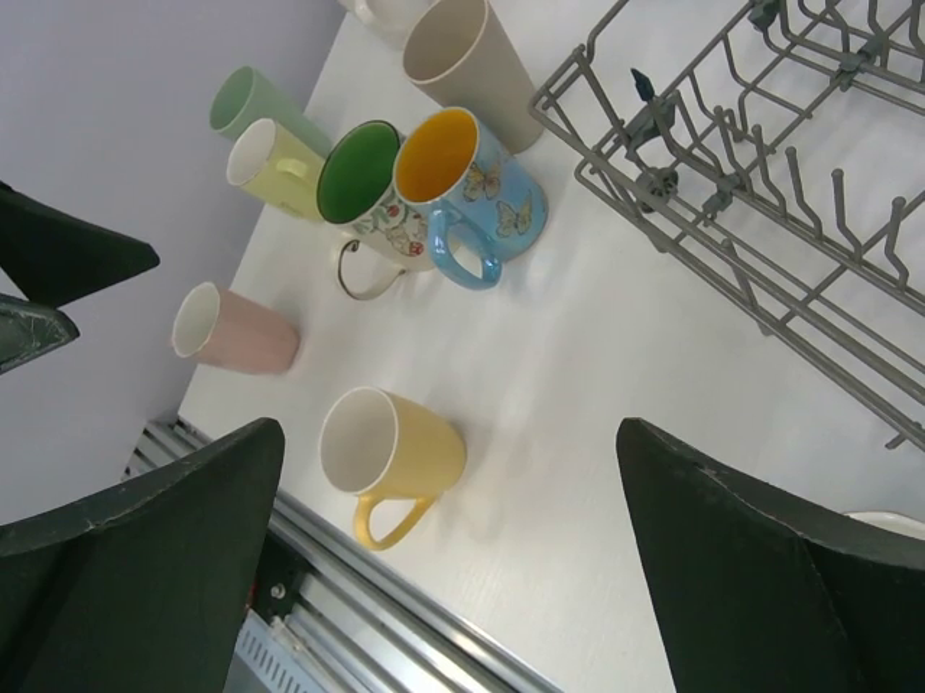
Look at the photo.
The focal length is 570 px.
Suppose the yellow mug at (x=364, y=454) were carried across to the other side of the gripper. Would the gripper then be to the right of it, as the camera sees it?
no
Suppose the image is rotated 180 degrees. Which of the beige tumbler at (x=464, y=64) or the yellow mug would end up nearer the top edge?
the yellow mug
